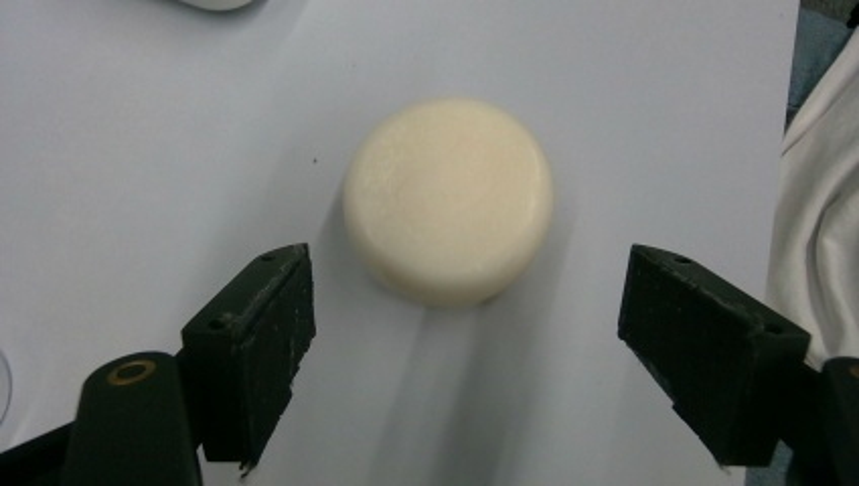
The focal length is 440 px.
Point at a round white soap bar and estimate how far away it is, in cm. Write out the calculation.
Position in the image: (448, 187)
Edge pixels: (345, 202), (552, 202)
Size in pixels = 552 - 345 = 207 px
Physical size ≈ 6.2 cm
Distance = focal length * physical size / size in pixels = 440 * 6.2 / 207 = 13.2 cm
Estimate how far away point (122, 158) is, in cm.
18.0
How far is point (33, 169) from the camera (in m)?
0.179
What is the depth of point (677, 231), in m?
0.167
